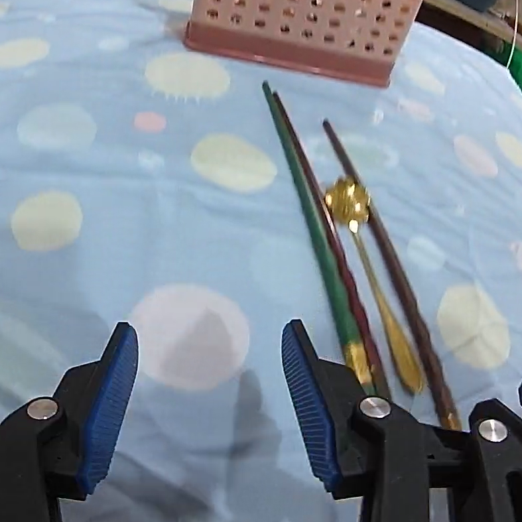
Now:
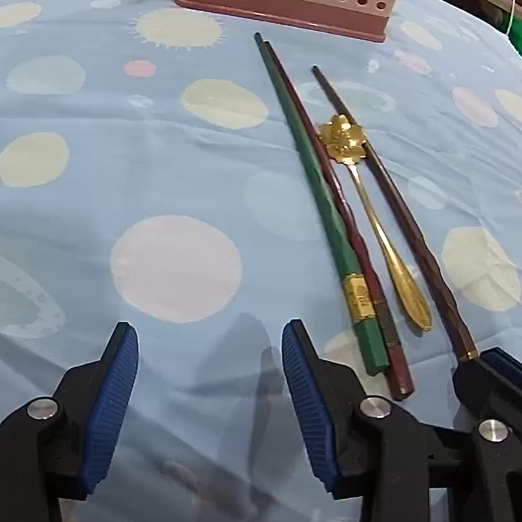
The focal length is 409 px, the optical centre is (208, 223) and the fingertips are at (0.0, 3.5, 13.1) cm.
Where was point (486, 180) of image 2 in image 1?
[483, 236]
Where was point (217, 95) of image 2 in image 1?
[225, 153]
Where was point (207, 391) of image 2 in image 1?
[215, 451]
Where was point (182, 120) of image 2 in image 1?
[191, 181]
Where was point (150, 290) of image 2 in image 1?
[161, 360]
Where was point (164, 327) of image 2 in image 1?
[174, 394]
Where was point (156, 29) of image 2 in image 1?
[165, 77]
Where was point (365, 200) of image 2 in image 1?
[366, 265]
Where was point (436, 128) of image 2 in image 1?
[437, 182]
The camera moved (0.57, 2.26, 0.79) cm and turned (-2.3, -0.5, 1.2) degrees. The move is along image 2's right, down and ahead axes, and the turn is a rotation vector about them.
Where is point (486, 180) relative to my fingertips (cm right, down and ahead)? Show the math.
Same point in image 1: (483, 236)
Lens distortion: too large to triangulate
Depth by eye ≈ 21.5 cm
Right of the camera ≈ 17.7 cm
Down from the camera ≈ -2.7 cm
Offset = (right, down, depth) − fingertips = (17.7, -2.7, 21.5) − (0.0, 3.5, 13.1) = (17.7, -6.2, 8.4) cm
Between the fingers? no
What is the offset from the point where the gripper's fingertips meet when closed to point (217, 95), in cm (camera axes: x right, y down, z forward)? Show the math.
Same point in image 1: (225, 153)
Lens distortion: too large to triangulate
Depth by eye ≈ 22.2 cm
Right of the camera ≈ 0.5 cm
Down from the camera ≈ -7.2 cm
Offset = (right, down, depth) − fingertips = (0.5, -7.2, 22.2) − (0.0, 3.5, 13.1) = (0.5, -10.7, 9.1) cm
Between the fingers? no
